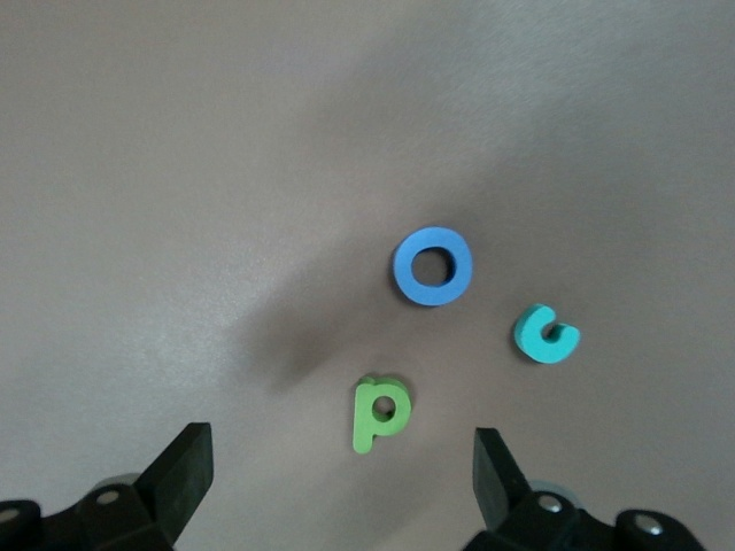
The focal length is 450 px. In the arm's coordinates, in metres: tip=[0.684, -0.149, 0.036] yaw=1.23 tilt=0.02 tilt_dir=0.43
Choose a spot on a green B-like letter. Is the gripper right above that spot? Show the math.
Green B-like letter: pixel (373, 424)
Where the gripper would land: (347, 410)
Error right in the image ≈ 0.012 m
Error up in the image ≈ -0.003 m
Image right, in the arm's axes = (cos(yaw), sin(yaw)) = (cos(1.23), sin(1.23)) = (0.334, 0.942)
Image up, in the arm's axes = (-sin(yaw), cos(yaw)) = (-0.942, 0.334)
Move = error right * image right + error up * image up = 0.012 * (0.334, 0.942) + (-0.003) * (-0.942, 0.334) = (0.007, 0.010) m
Target = tip + move = (0.684, -0.149) + (0.007, 0.010) = (0.691, -0.139) m
Distance to move = sqrt(0.007^2 + 0.010^2) = 0.012 m
Lined up (within 0.02 m)? 0.012 < 0.02, so yes
